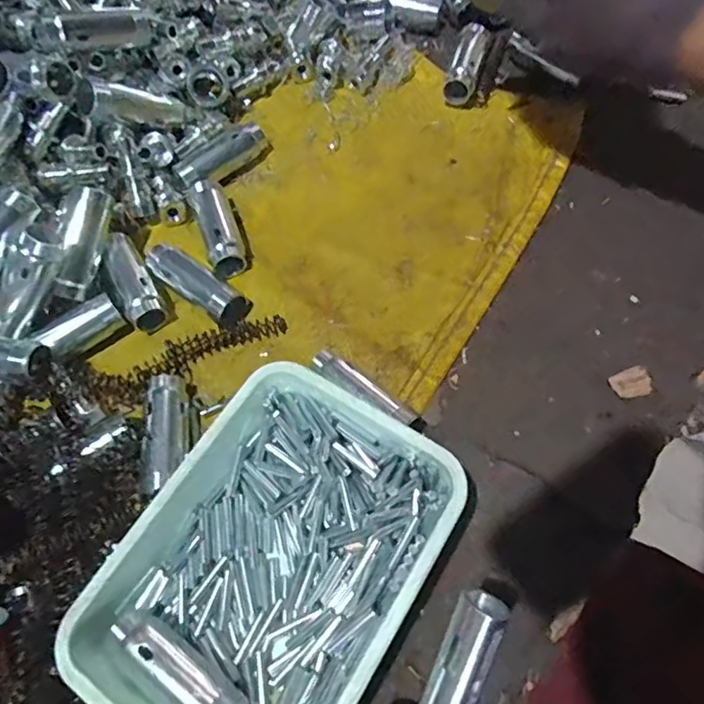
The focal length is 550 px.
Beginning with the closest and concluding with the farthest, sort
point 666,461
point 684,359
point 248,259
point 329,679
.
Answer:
point 329,679 < point 684,359 < point 248,259 < point 666,461

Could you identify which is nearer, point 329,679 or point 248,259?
point 329,679

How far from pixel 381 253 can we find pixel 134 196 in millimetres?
173

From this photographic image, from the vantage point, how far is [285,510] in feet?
0.946

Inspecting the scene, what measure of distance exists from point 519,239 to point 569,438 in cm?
13.7

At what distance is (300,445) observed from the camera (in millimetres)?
292

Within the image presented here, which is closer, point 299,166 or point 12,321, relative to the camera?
point 12,321

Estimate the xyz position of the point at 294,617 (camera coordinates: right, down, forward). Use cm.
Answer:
(-2.8, 13.0, 26.9)

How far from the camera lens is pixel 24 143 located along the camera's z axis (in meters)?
0.366

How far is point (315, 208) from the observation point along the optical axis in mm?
389

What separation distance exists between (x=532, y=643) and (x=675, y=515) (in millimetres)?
700

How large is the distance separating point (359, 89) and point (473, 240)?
0.537ft

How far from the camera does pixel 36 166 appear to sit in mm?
368

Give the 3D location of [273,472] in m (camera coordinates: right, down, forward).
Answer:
(-0.042, 0.064, 0.294)

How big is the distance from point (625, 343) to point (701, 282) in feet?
0.228

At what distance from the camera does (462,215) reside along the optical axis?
379 millimetres

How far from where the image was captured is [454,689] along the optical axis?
0.648 feet

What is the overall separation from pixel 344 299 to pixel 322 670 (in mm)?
208

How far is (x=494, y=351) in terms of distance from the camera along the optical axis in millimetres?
336

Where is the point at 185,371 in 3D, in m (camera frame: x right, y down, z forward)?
(-0.103, 0.012, 0.339)

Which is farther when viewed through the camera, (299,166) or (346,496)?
(299,166)

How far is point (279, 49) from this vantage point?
17.57 inches

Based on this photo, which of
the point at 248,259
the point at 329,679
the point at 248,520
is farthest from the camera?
the point at 248,259
